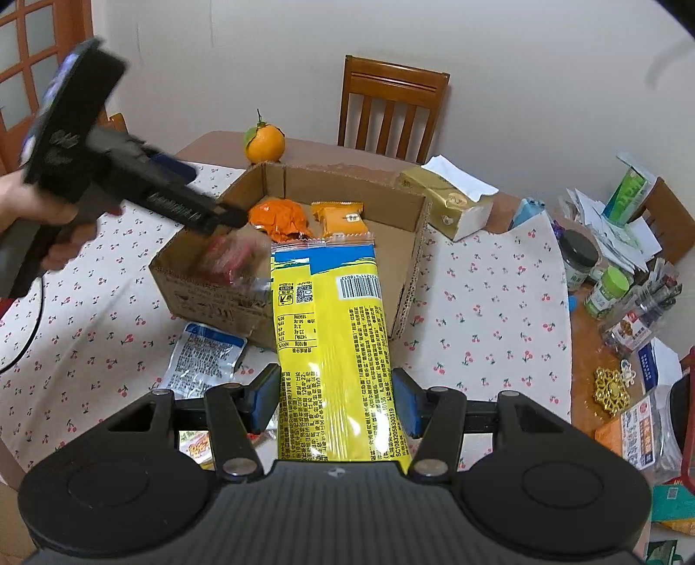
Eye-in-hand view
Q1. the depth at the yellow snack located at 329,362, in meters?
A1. 0.143m.

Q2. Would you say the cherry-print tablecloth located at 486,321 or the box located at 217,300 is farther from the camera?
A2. The cherry-print tablecloth.

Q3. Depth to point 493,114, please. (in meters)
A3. 0.972m.

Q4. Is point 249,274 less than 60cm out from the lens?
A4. Yes.

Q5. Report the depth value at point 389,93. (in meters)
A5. 0.993m.

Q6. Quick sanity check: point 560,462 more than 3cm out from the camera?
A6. Yes.

